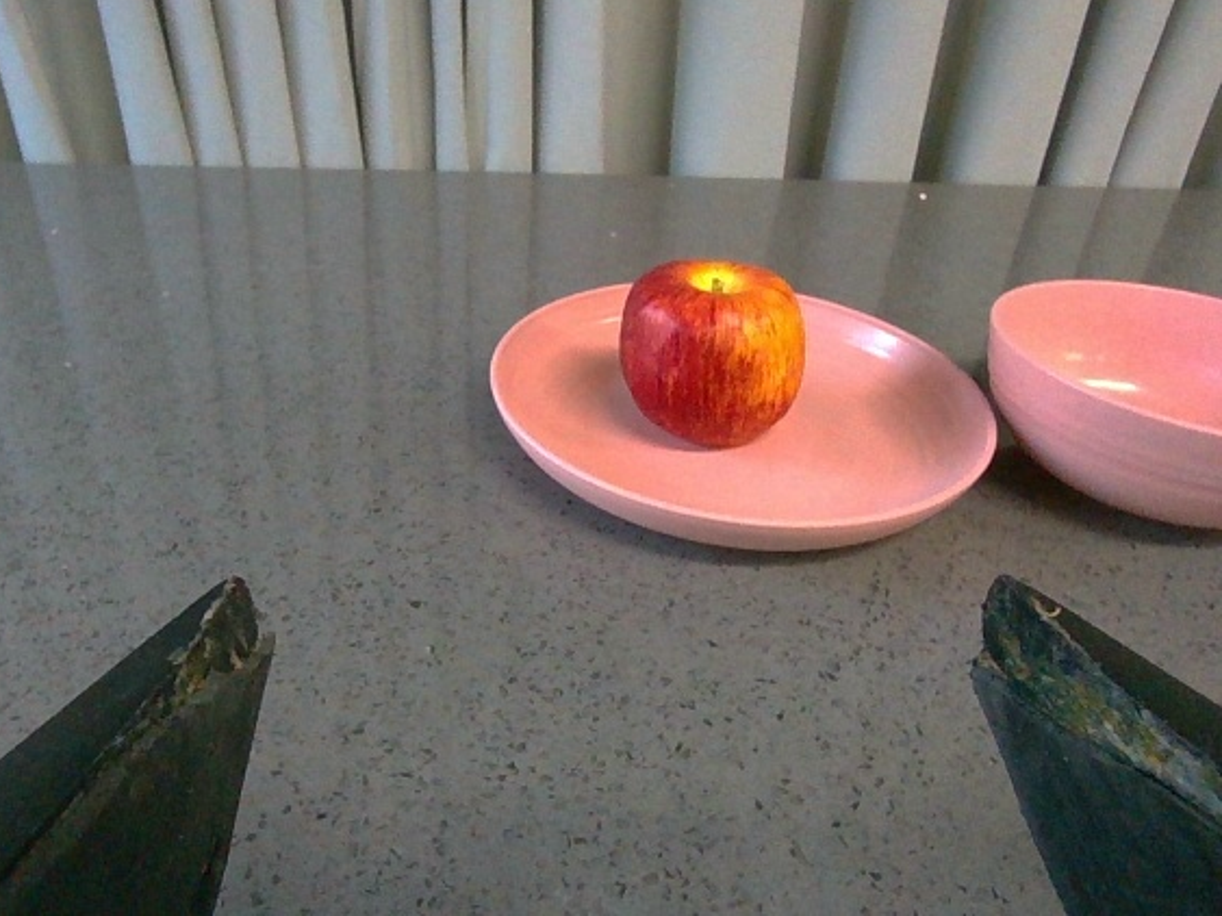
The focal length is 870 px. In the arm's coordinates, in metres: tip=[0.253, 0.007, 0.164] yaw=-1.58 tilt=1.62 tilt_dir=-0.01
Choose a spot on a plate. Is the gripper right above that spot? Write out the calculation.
Plate: pixel (875, 461)
Going straight down, the gripper lands: below the image
Gap right in the image ≈ 0.130 m
Gap up in the image ≈ 0.206 m
Image right, in the arm's axes = (cos(yaw), sin(yaw)) = (cos(-1.58), sin(-1.58)) = (-0.009, -1.000)
Image up, in the arm's axes = (-sin(yaw), cos(yaw)) = (1.000, -0.009)
Move = gap right × image right + gap up × image up = 0.130 × (-0.009, -1.000) + 0.206 × (1.000, -0.009) = (0.205, -0.132) m
Goal = tip + move = (0.253, 0.007) + (0.205, -0.132) = (0.458, -0.125) m
Distance to move = √(0.205² + (-0.132)²) = 0.244 m
Lined up (within 0.02 m)? 0.244 ≥ 0.02, so no
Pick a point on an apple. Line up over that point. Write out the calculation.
Apple: pixel (715, 350)
Going straight down, the gripper lands: below the image
Gap right in the image ≈ 0.060 m
Gap up in the image ≈ 0.204 m
Image right, in the arm's axes = (cos(yaw), sin(yaw)) = (cos(-1.58), sin(-1.58)) = (-0.009, -1.000)
Image up, in the arm's axes = (-sin(yaw), cos(yaw)) = (1.000, -0.009)
Move = gap right × image right + gap up × image up = 0.060 × (-0.009, -1.000) + 0.204 × (1.000, -0.009) = (0.203, -0.062) m
Goal = tip + move = (0.253, 0.007) + (0.203, -0.062) = (0.456, -0.055) m
Distance to move = √(0.203² + (-0.062)²) = 0.212 m
Lined up before moving (within 0.02 m)? 0.212 ≥ 0.02, so no
